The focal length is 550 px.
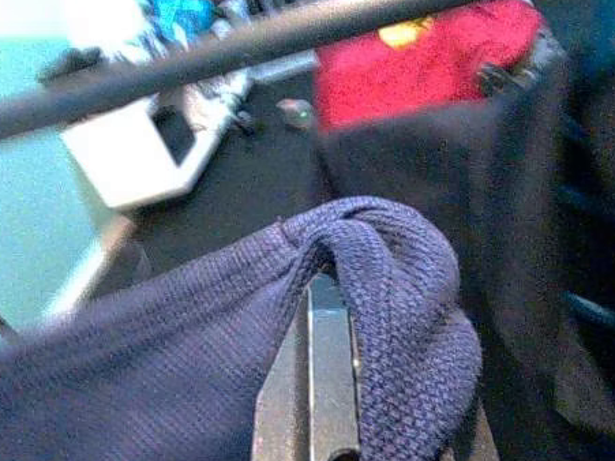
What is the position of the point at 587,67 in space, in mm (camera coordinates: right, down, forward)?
(78, -45, 151)

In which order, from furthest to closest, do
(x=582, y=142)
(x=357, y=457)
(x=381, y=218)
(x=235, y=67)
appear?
(x=235, y=67) > (x=582, y=142) > (x=381, y=218) > (x=357, y=457)

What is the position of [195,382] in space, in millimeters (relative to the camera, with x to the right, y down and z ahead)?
(-23, 31, 114)

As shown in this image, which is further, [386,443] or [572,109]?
[572,109]

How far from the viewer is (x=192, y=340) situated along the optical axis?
11.5cm

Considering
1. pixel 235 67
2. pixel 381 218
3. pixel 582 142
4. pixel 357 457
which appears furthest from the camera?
pixel 235 67

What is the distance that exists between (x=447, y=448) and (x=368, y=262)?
29 mm

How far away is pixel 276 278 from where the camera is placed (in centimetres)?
11.2

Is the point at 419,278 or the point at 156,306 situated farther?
the point at 156,306

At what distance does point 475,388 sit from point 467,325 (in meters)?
0.01

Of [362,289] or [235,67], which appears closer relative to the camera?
[362,289]

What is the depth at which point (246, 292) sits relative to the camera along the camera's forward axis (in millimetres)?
114

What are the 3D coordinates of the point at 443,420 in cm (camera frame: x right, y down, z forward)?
(1.7, 2.3, 6.9)

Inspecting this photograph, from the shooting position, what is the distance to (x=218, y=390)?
0.11 metres

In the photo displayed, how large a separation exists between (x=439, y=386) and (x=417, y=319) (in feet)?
0.03

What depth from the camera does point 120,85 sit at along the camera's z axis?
22.5 centimetres

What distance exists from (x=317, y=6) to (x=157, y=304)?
139 mm

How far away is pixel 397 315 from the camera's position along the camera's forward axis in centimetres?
7.8

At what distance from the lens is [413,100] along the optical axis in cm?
113.8

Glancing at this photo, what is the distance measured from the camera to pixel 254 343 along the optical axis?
0.359 ft

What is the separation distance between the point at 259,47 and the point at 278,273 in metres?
0.13

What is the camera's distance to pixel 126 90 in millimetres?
225
